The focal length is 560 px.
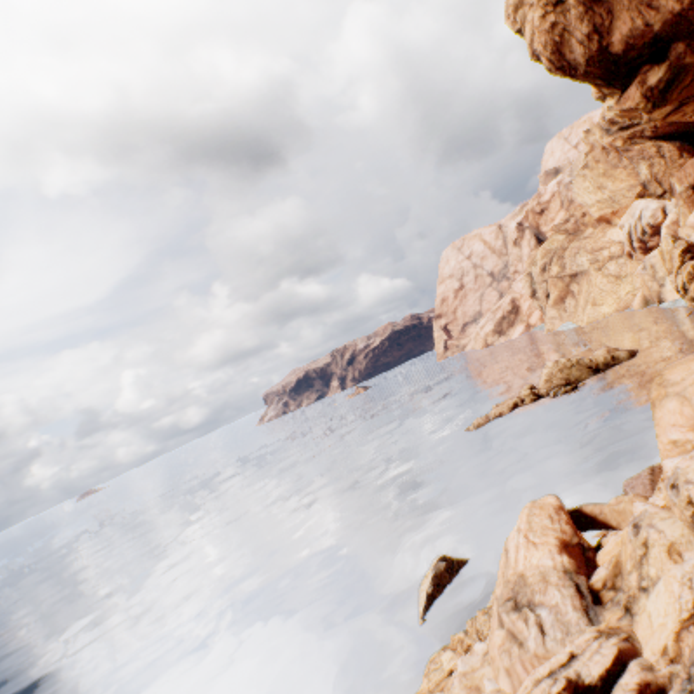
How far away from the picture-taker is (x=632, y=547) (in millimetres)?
9627

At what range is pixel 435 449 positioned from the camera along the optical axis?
165 feet

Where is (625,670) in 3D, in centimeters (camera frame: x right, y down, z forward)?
(444, 515, 833)

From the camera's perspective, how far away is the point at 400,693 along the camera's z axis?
751 inches

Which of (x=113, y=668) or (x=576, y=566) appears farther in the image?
(x=113, y=668)

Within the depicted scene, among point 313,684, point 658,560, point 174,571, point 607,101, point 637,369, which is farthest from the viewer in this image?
point 607,101

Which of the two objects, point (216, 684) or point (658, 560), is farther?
point (216, 684)

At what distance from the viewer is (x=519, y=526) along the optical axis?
12441mm

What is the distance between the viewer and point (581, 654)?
29.1 ft

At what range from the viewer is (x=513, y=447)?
3928 centimetres

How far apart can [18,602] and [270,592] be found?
200 ft

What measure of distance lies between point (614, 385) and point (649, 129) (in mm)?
47105

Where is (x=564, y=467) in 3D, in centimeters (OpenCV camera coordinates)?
(1278, 703, 3096)

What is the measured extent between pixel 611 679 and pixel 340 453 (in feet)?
218

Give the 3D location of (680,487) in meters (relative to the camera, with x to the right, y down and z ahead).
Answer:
(5.79, 2.45, 8.89)

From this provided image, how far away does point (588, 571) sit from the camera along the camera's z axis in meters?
11.1

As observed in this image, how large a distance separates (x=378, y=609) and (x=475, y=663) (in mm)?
13997

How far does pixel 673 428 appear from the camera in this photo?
10.5m

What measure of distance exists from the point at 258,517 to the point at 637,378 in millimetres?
39269

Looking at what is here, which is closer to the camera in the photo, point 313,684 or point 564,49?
point 313,684

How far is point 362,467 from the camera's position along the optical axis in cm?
5841

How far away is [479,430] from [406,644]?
1163 inches

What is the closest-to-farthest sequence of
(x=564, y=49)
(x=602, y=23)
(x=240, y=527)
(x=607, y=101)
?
(x=602, y=23) → (x=564, y=49) → (x=240, y=527) → (x=607, y=101)
